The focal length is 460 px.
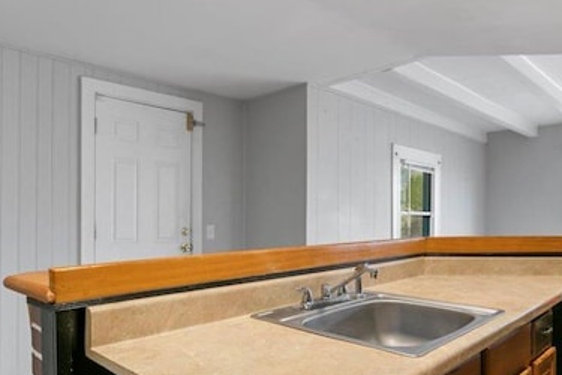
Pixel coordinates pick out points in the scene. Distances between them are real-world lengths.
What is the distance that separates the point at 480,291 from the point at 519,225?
5.31 metres

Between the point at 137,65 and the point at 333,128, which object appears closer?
the point at 137,65

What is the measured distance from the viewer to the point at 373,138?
15.2ft

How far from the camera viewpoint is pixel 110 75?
3.32m

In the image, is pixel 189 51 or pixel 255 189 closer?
pixel 189 51

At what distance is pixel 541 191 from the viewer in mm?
6401

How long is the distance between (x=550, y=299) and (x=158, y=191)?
106 inches

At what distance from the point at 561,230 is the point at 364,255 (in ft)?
18.1

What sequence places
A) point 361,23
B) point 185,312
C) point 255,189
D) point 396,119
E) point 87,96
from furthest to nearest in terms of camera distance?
point 396,119
point 255,189
point 87,96
point 361,23
point 185,312

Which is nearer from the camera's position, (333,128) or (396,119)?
(333,128)

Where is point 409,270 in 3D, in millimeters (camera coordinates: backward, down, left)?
(-2273, 415, -634)

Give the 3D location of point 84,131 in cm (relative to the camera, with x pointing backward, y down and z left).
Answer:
(-314, -38, 135)

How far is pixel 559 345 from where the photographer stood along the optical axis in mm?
1898

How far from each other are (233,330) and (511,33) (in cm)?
228

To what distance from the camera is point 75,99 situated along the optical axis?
3136 mm

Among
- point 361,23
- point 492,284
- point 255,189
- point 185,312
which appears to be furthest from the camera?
point 255,189

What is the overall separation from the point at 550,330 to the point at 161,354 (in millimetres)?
1558

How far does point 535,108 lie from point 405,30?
353cm

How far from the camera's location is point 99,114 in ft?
10.6

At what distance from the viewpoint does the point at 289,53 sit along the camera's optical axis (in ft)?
10.1

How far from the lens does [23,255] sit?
9.27ft

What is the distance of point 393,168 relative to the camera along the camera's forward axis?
16.2ft

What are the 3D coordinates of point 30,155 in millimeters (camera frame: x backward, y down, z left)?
(-2896, -201, 1599)
